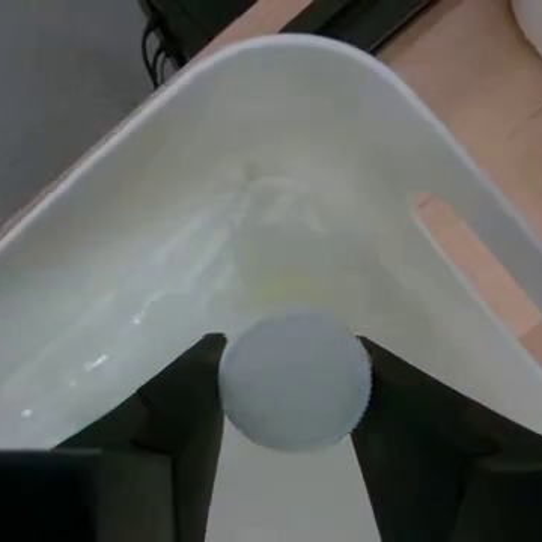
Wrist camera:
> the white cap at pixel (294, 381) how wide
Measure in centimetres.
roughly 2.6 centimeters
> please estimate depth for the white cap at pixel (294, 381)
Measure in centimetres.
roughly 8.2 centimeters
